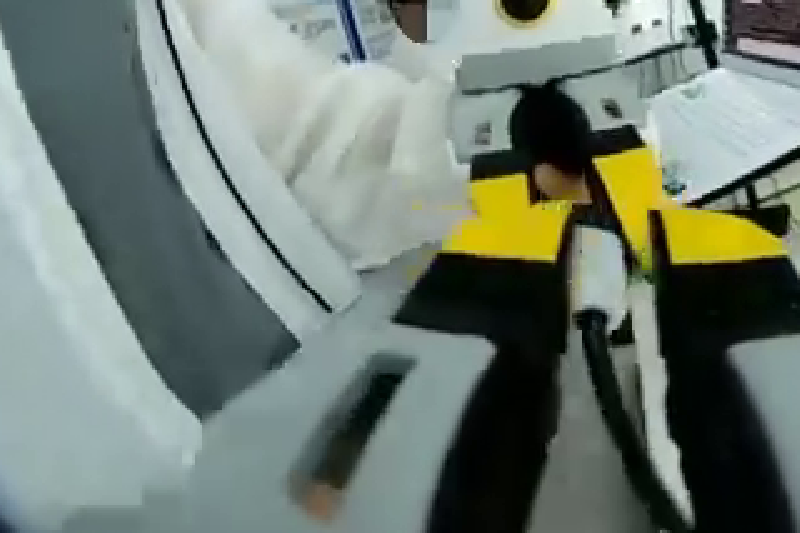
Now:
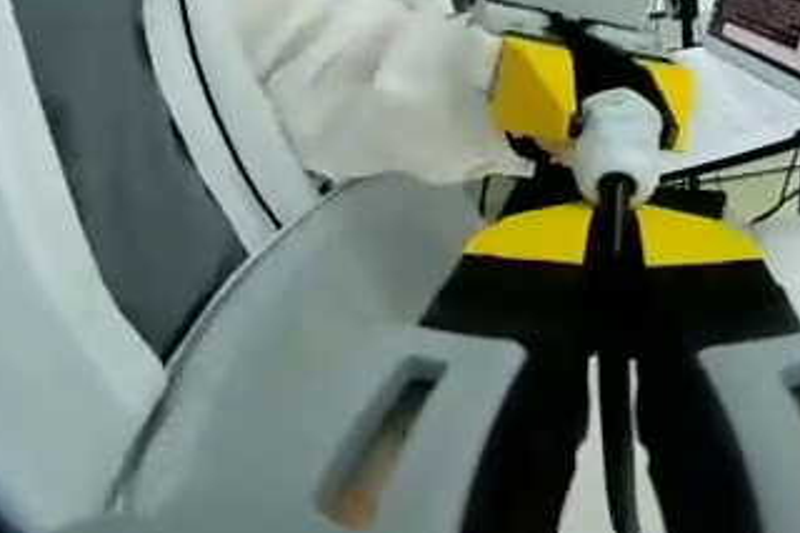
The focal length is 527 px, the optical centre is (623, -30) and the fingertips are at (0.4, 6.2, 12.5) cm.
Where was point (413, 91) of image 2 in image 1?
[427, 155]
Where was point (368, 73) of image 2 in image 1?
[385, 153]
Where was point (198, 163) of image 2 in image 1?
[235, 261]
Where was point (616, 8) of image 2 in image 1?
[586, 56]
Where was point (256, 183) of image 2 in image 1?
[305, 278]
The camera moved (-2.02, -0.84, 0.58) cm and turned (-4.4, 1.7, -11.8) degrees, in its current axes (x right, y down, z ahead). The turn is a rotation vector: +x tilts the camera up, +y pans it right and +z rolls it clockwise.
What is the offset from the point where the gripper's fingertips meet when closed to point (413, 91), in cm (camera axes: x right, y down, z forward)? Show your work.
Same point in image 1: (427, 155)
Lens distortion: too large to triangulate
Depth by eye ≈ 30.5 cm
Right of the camera ≈ -13.1 cm
Down from the camera ≈ 7.5 cm
Offset = (right, down, depth) − fingertips = (-13.1, 7.5, 30.5) − (0.4, 6.2, 12.5) = (-13.5, 1.3, 18.0) cm
Between the fingers? no
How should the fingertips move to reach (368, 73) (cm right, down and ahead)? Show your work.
Same point in image 1: (385, 153)
Lens distortion: too large to triangulate
Depth by eye ≈ 31.5 cm
Right of the camera ≈ -16.8 cm
Down from the camera ≈ 6.8 cm
Offset = (right, down, depth) − fingertips = (-16.8, 6.8, 31.5) − (0.4, 6.2, 12.5) = (-17.2, 0.6, 19.0) cm
Between the fingers? no
